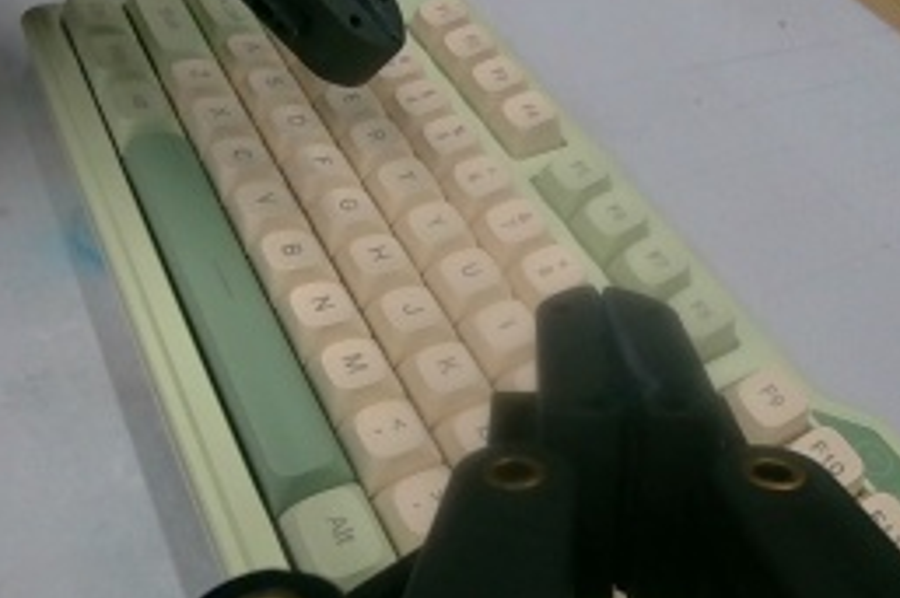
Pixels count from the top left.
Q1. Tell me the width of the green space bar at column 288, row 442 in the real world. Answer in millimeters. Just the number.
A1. 18

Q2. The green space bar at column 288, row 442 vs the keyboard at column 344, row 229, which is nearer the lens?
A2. green space bar

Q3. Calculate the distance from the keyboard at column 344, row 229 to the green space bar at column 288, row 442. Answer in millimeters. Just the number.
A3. 63

